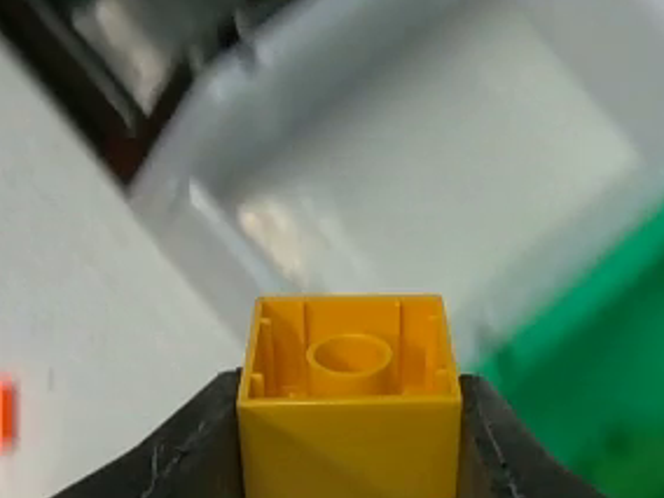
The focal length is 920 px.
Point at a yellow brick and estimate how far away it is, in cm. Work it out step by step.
Pixel: (349, 398)
Edge pixels: (237, 404), (459, 404)
Apparent size = 459 - 237 = 222 px
Actual size ≈ 3.2 cm
Depth = focal length * actual size / apparent size = 920 * 3.2 / 222 = 13.3 cm
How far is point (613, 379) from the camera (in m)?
0.357
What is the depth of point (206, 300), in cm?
35.2
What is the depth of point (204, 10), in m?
0.366
